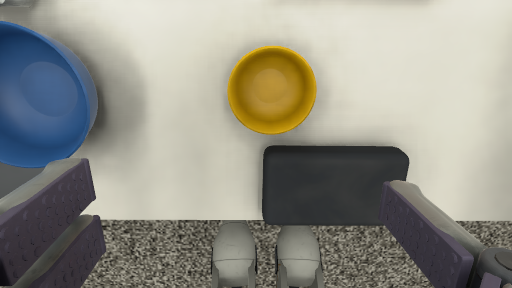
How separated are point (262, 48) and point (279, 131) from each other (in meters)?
0.06

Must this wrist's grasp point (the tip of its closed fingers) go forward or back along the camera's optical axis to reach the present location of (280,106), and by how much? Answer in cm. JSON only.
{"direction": "forward", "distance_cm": 11.4}

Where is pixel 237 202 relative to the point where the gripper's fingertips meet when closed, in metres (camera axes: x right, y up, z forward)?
(-0.012, -0.030, 0.155)

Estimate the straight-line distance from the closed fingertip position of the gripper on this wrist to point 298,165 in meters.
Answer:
0.12

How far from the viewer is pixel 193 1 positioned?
0.735ft

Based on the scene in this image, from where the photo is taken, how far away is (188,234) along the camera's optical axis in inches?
54.16

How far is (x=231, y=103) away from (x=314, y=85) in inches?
2.38

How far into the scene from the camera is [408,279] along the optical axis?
1.49 metres

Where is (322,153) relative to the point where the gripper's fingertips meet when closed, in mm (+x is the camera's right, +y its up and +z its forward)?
(60, 18, 114)

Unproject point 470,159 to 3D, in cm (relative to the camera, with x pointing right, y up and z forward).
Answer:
(19.4, -1.4, 27.3)

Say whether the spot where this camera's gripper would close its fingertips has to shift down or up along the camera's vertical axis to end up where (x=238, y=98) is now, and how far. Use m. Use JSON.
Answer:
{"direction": "up", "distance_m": 0.060}

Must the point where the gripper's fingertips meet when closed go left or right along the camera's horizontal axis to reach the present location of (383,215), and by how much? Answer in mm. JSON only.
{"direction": "right", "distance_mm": 61}

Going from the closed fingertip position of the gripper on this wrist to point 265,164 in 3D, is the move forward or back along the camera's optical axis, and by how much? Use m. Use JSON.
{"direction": "forward", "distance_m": 0.115}

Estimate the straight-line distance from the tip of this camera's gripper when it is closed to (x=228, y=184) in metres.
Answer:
0.15

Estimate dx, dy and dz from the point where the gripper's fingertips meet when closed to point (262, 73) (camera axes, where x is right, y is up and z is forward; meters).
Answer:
(0.011, 0.080, 0.106)

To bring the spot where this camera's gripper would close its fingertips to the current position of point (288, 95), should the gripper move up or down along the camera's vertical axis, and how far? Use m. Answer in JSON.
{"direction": "up", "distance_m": 0.064}

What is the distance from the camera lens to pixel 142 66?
0.787 ft

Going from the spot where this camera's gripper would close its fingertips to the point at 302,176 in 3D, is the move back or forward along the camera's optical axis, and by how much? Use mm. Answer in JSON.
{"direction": "forward", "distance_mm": 115}

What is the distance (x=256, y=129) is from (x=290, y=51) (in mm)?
60

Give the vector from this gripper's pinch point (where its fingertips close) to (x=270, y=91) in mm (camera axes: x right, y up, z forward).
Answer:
(18, 67, 111)
